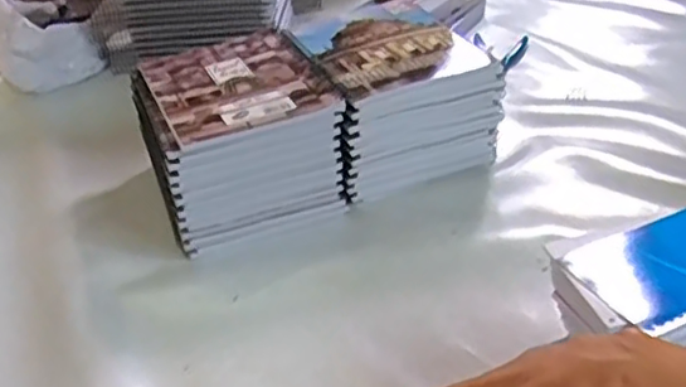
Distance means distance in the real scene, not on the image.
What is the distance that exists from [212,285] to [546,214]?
0.303 meters

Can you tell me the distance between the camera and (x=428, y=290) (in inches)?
24.43

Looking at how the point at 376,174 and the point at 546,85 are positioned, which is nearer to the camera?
the point at 376,174

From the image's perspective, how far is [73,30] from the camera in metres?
1.008

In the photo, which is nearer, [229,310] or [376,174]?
[229,310]

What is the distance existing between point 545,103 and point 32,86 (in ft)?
2.208

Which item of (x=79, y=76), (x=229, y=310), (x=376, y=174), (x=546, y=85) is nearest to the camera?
(x=229, y=310)

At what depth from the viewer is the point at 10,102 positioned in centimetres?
101.1

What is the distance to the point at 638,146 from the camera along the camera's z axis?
0.743 m

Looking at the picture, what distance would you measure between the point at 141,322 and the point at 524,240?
12.87 inches

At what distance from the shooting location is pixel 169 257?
684 mm

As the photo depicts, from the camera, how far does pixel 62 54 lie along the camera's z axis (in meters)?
1.011

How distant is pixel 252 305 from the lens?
0.626m

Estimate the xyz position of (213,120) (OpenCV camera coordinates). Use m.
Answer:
(-0.112, -0.063, 0.650)

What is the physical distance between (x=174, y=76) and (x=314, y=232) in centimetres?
21.3

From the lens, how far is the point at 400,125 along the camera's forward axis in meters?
0.687

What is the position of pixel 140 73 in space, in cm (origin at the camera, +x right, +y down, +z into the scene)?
(-20.7, -12.2, 77.1)

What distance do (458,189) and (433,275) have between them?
131mm

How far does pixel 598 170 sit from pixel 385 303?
0.274 meters

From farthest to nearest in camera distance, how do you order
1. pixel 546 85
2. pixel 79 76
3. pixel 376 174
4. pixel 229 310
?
pixel 79 76, pixel 546 85, pixel 376 174, pixel 229 310

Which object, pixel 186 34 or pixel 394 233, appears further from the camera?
pixel 186 34

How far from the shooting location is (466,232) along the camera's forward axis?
676mm

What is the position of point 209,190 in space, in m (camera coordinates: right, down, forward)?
(-0.115, -0.002, 0.648)
